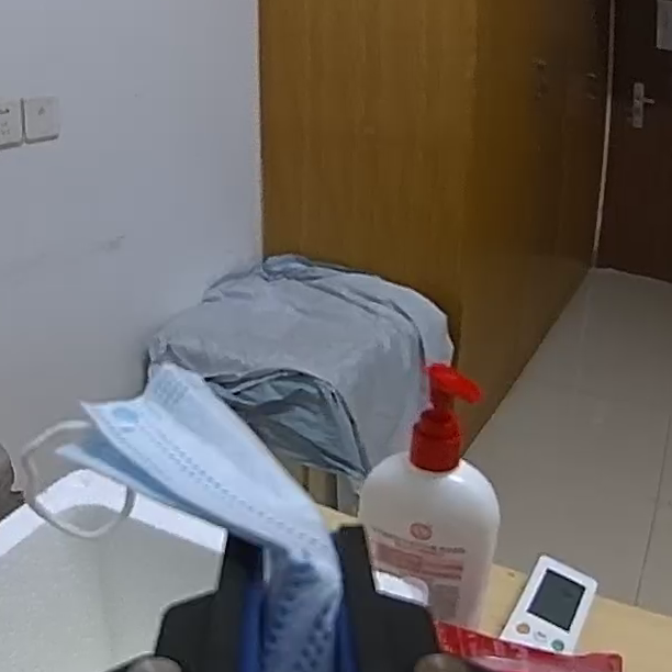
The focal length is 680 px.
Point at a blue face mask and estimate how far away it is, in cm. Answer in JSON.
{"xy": [233, 492], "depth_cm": 12.4}
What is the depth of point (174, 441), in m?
0.137
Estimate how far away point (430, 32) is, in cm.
138.8
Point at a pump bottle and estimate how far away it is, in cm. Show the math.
Position in the image: (430, 503)
Edge pixels: (366, 477), (498, 506)
Apparent size = √((498 - 366)² + (506 - 477)²) = 135 px
True size ≈ 7.4 cm
Distance = focal length · true size / apparent size = 680 · 7.4 / 135 = 37.3 cm
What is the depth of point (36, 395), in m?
1.311
